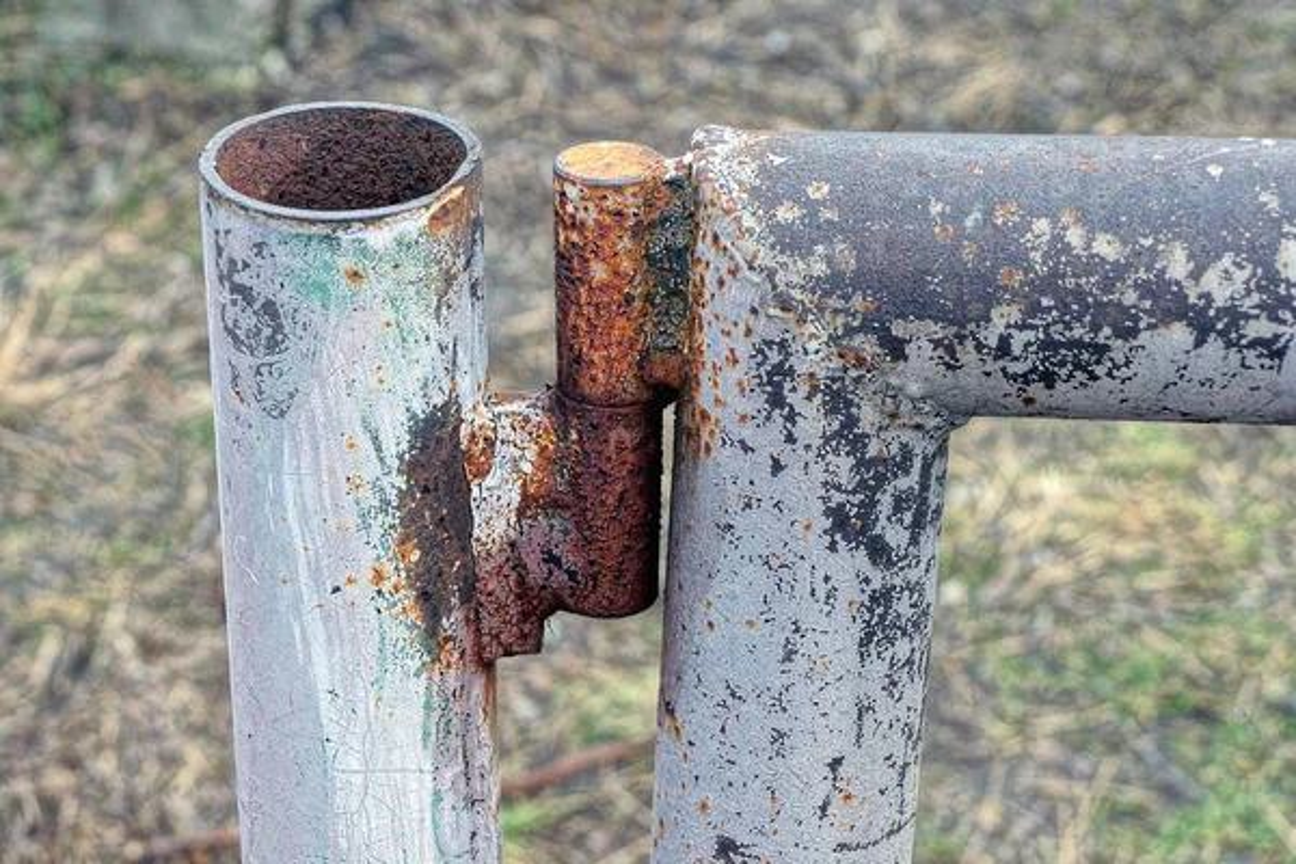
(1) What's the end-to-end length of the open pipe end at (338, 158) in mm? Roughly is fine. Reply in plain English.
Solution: close to 61 mm
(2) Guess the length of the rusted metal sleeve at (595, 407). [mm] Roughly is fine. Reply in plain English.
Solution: Around 113 mm, longest side.
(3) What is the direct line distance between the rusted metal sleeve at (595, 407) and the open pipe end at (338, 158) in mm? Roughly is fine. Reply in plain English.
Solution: ~82 mm
